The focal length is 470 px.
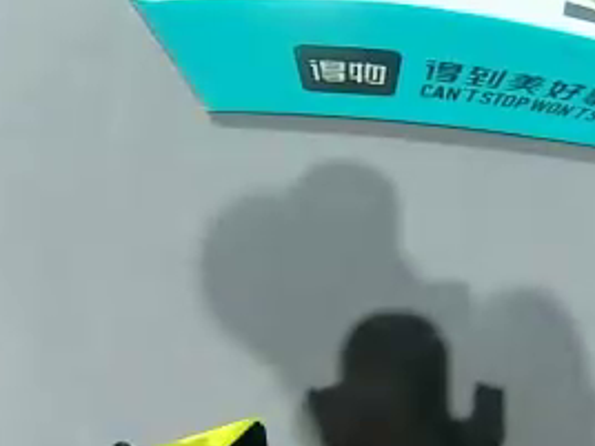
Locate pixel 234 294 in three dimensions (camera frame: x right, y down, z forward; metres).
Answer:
(-0.043, 0.046, 0.312)

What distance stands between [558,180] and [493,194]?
51 mm

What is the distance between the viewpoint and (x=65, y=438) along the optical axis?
1.021 ft

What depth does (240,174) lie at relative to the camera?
0.326 m

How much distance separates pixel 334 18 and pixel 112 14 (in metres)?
0.268

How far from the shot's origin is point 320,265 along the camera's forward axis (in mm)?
307

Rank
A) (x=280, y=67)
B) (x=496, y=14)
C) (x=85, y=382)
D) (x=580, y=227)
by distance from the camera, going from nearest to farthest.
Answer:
(x=496, y=14), (x=280, y=67), (x=580, y=227), (x=85, y=382)

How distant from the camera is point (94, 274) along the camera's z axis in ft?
1.081

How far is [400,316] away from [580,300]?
12.8cm

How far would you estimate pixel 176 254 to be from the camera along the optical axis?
1.058 feet

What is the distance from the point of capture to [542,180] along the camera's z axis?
0.974 ft

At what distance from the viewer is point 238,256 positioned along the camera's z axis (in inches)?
12.44

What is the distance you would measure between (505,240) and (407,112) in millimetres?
109

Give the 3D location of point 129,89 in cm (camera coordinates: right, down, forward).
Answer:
(-14.0, -10.5, 35.3)

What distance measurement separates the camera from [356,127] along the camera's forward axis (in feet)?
1.053

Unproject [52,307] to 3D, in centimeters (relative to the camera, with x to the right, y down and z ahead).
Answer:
(-19.7, 5.9, 33.0)

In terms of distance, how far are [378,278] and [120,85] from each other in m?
0.255

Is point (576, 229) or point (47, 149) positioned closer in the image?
point (576, 229)

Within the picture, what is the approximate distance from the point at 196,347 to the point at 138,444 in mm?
89

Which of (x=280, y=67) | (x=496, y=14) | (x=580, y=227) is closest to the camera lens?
(x=496, y=14)

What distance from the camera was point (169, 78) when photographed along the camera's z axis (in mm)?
350

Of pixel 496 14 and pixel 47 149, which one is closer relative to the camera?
pixel 496 14
